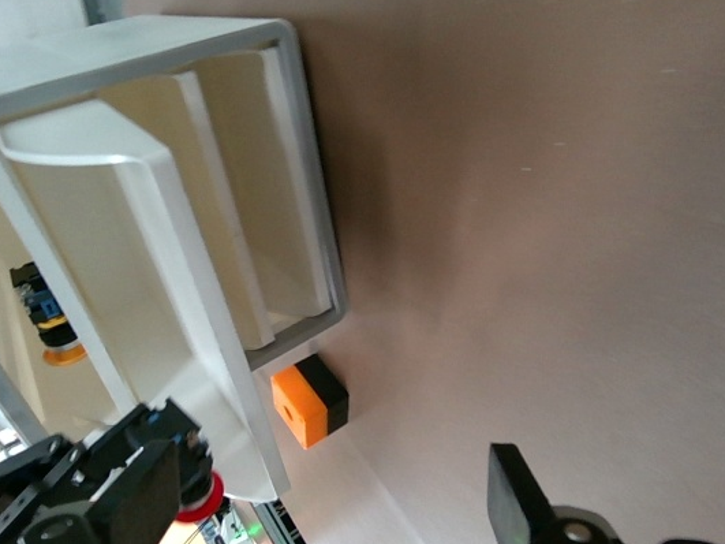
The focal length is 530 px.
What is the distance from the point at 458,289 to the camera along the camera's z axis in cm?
36.8

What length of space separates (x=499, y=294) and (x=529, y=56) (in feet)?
0.475

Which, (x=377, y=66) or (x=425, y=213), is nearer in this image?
(x=377, y=66)

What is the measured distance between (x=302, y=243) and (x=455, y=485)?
26.8cm

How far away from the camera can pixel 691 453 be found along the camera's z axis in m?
0.261

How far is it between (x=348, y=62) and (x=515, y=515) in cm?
31.9

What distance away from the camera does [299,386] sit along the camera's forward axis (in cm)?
63.3

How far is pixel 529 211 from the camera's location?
0.939 ft

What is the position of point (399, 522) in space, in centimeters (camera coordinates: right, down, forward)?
(4.7, 32.0, 67.1)

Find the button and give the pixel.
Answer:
(201, 496)

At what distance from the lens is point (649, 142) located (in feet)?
0.712

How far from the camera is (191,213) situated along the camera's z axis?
251 mm

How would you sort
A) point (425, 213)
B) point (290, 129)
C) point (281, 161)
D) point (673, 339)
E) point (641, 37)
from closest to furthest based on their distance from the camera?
point (641, 37) < point (673, 339) < point (425, 213) < point (290, 129) < point (281, 161)

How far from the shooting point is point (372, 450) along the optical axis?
0.645 m

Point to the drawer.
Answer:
(171, 280)

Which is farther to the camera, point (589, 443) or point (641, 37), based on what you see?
point (589, 443)

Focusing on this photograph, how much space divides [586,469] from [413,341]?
0.552 ft

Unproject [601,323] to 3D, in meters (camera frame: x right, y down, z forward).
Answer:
(0.125, 0.027, 0.276)

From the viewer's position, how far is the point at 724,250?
0.688 ft
